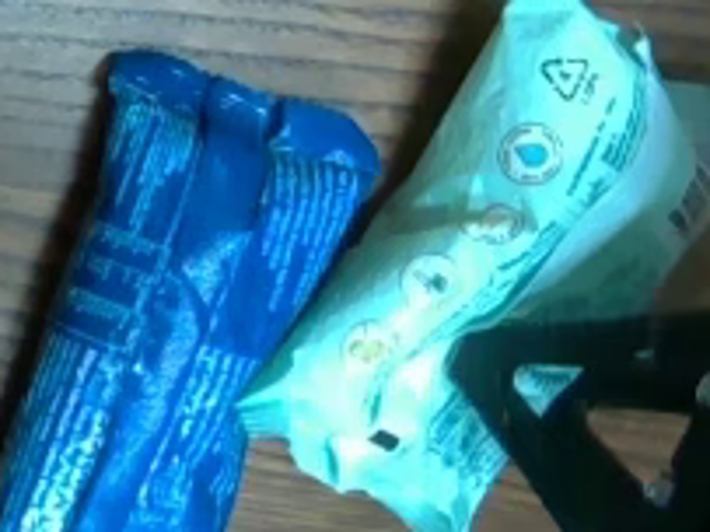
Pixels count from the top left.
Input: Please report the distance between the lens and the point at <375, 453>. (Unit: cm)
Output: 26.1 cm
Input: Between the point at <512, 474> and the point at <222, 183>, which is at greater depth?
Output: the point at <512, 474>
Input: Compute the depth of the point at <341, 330> in camera coordinates. (Unit: cm)
Output: 24.9 cm
Input: What's the camera depth reading for the point at <330, 435>, in cm?
Output: 25.4 cm
Input: Is the point at <82, 365> nearer than 32 cm to the camera or not? True or false?
Output: true
Input: What's the length of the vector from the point at <512, 474> to the point at <375, 453>, in cm?
Output: 6.9 cm
Input: How far away does the point at <138, 120> sit from the point where this was shot, in cm?
Output: 23.2 cm
Input: dist the point at <341, 330> to the point at <330, 435>, in cm?
Output: 2.4 cm
